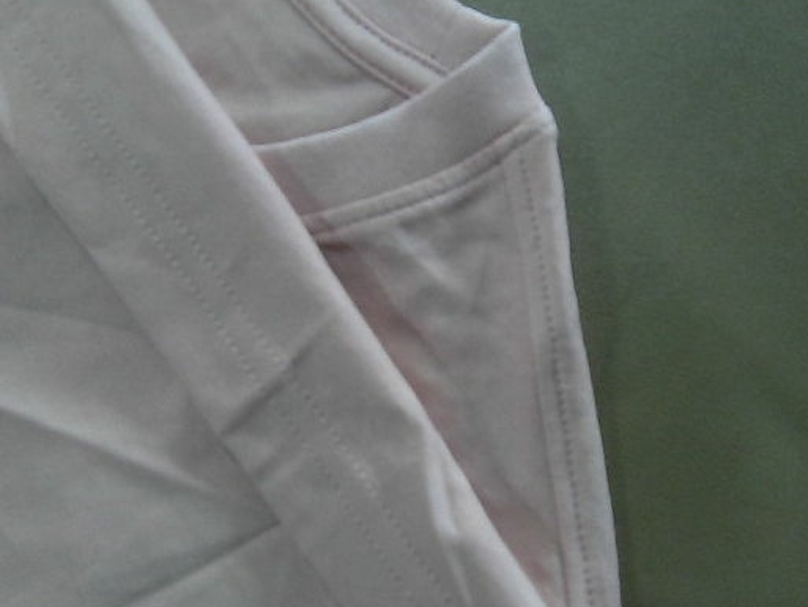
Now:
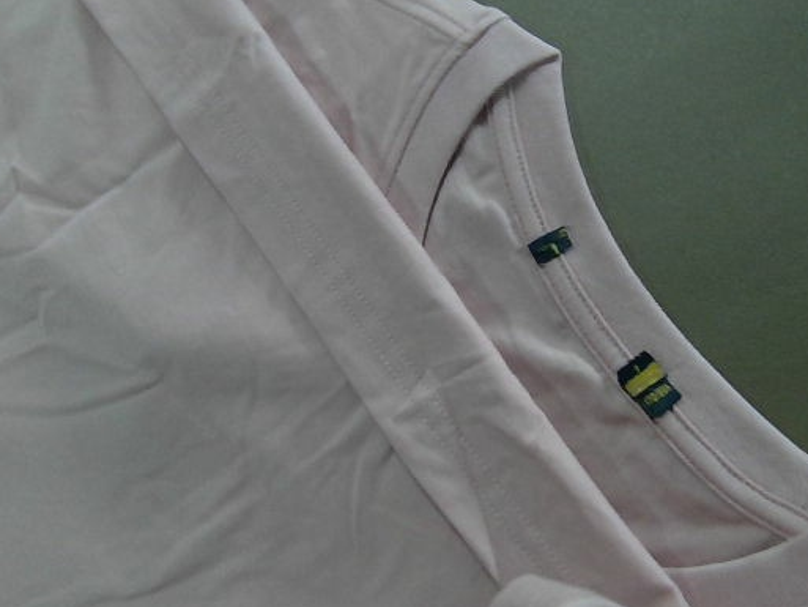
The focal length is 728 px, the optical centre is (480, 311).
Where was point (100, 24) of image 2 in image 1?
out of view
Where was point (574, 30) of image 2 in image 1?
out of view
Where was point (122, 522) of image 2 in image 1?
out of view
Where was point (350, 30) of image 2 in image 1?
out of view
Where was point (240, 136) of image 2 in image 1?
out of view
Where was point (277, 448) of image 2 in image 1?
out of view
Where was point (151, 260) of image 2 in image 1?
out of view
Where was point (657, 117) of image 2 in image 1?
out of view
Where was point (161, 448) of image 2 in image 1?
out of view
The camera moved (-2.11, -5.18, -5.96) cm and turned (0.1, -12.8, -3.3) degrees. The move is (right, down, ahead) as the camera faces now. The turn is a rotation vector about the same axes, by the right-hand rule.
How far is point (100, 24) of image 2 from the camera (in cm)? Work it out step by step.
Match in image 1: out of view, so can't triangulate
Estimated depth ≈ 26.1 cm
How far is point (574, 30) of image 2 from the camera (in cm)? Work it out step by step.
Match in image 1: out of view, so can't triangulate
Estimated depth ≈ 22.4 cm
